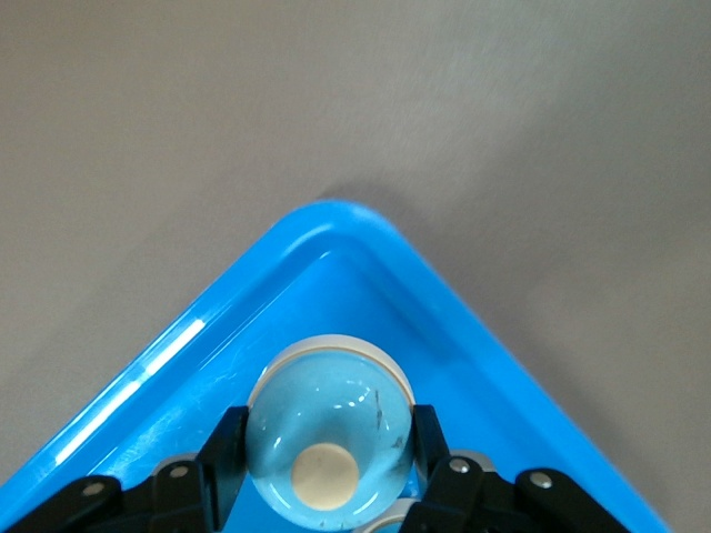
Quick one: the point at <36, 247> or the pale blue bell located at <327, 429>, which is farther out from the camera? point at <36, 247>
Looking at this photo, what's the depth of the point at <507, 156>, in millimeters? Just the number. 219
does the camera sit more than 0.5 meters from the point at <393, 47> no
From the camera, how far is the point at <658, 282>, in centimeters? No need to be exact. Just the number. 23
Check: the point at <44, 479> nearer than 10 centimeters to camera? no
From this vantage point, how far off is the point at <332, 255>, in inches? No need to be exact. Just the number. 9
